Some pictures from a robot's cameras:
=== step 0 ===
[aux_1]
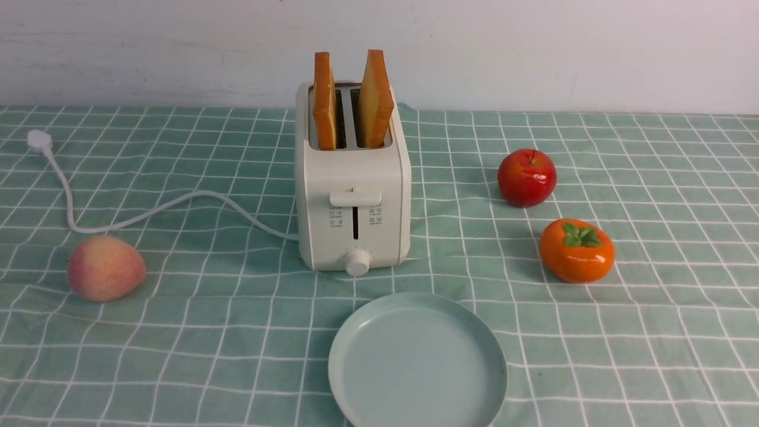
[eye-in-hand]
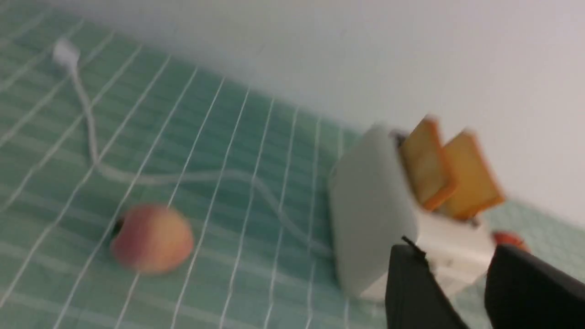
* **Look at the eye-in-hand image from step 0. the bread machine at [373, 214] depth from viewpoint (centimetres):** 47.0
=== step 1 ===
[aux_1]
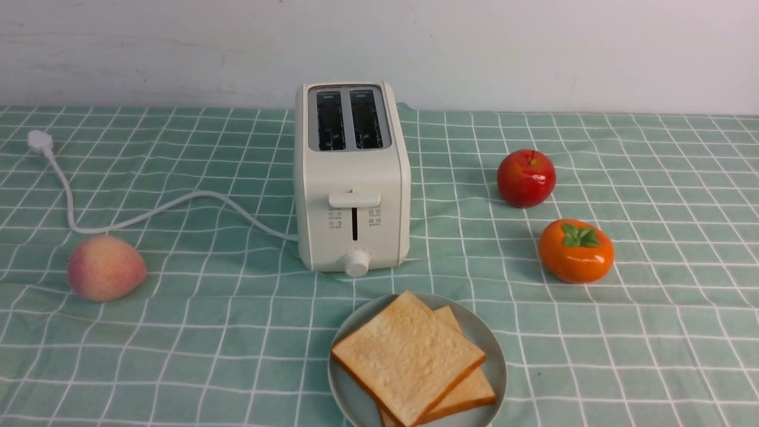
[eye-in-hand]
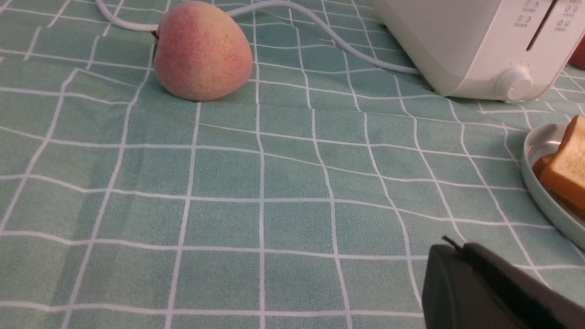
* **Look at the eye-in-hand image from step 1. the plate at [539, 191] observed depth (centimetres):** 31.9
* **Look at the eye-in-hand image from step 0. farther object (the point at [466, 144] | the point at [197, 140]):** point at [197, 140]
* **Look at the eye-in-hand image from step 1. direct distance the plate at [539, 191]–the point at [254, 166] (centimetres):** 21.9
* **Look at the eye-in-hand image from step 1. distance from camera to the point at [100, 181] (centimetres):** 24.8
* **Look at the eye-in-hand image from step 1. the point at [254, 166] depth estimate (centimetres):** 28.4
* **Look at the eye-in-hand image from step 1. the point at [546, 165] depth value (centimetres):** 33.4
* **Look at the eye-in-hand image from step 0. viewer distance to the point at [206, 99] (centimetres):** 65.5
